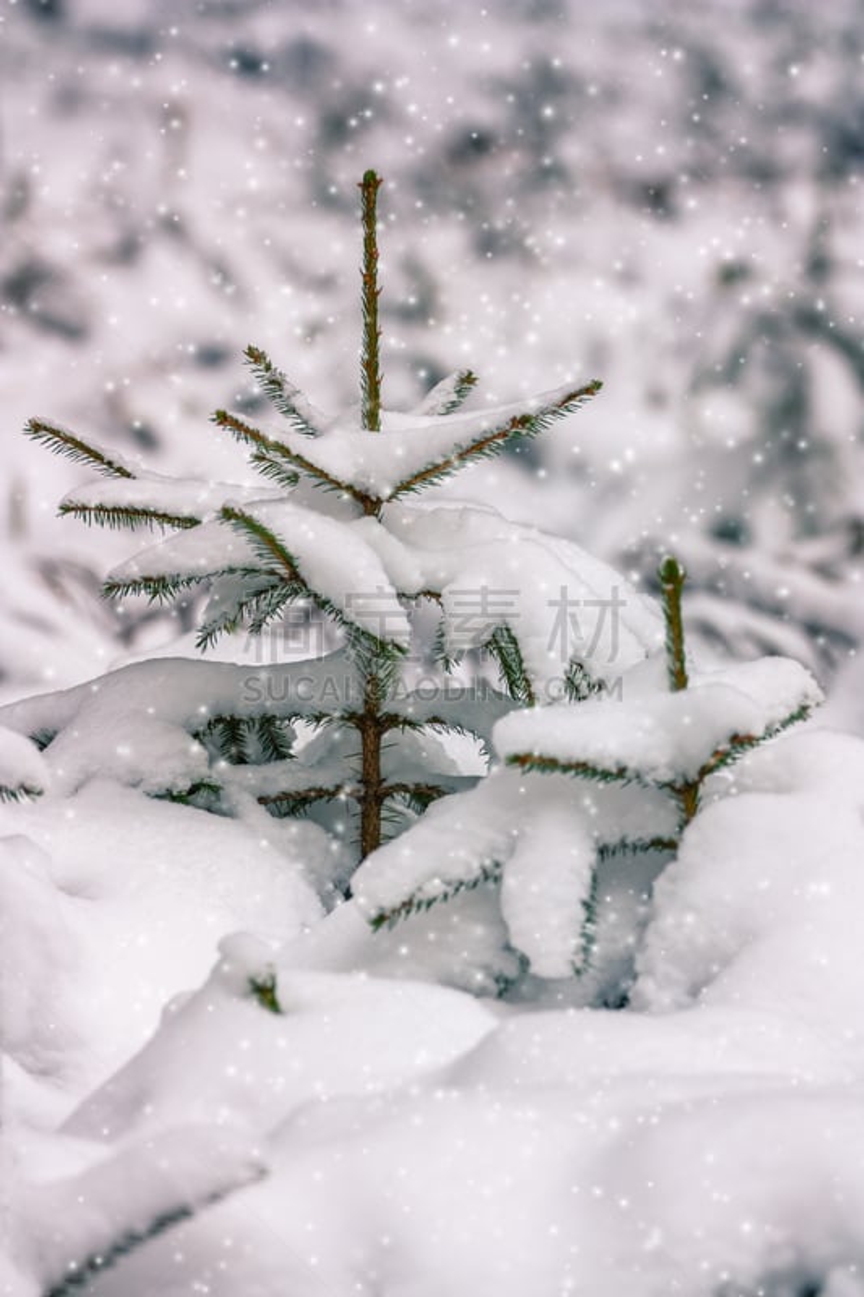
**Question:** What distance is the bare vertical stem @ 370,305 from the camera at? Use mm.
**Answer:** About 918 millimetres.

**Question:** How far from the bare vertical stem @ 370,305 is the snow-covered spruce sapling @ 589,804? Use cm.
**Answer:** About 31.7 centimetres.

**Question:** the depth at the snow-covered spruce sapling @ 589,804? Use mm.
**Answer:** About 764 millimetres.

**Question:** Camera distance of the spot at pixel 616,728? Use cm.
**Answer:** About 73.4 centimetres.

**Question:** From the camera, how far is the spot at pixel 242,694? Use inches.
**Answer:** About 36.0 inches.

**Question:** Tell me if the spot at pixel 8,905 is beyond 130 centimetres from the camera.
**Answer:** No.

